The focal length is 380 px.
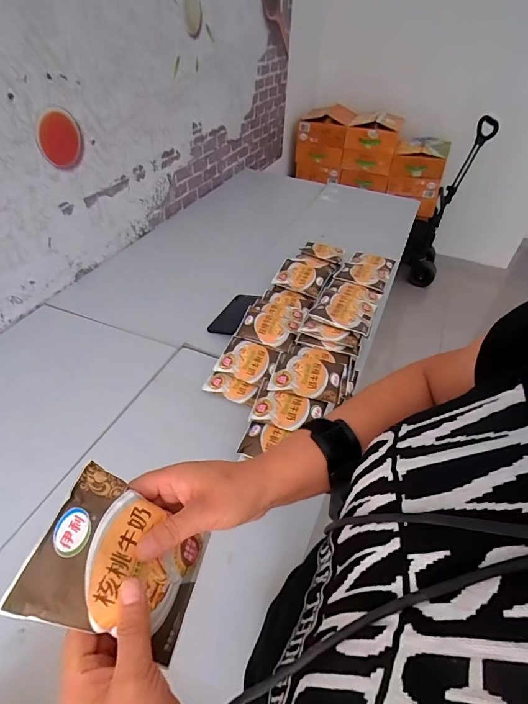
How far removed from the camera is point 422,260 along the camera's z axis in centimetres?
229.7

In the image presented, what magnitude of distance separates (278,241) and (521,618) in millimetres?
1586

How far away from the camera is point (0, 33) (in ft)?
2.282

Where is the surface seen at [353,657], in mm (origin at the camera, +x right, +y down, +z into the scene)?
(45, 156, 192)

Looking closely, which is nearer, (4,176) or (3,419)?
(4,176)

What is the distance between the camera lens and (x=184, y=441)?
71.4 cm

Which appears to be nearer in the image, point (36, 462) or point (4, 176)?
point (4, 176)

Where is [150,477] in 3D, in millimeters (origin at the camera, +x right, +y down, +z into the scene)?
(-96, 105, 316)

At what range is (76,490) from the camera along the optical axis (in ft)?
0.912

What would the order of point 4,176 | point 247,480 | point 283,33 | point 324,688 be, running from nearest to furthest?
point 324,688
point 247,480
point 4,176
point 283,33

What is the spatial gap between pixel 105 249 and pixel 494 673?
1205mm

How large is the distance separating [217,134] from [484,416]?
1.606m

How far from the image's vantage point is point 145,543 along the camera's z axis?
28.2 cm

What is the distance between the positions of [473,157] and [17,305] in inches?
80.54

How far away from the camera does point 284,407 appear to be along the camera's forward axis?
0.669m

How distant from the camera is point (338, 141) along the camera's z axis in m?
2.087

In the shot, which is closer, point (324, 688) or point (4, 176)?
point (324, 688)

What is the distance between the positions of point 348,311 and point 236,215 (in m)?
0.895

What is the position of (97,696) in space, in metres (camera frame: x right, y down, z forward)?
(-0.099, 0.206, 0.225)

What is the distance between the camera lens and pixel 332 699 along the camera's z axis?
0.591 feet

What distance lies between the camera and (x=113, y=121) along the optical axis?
992 mm

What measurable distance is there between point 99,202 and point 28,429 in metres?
0.659

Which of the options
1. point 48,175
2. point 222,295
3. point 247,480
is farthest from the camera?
point 222,295
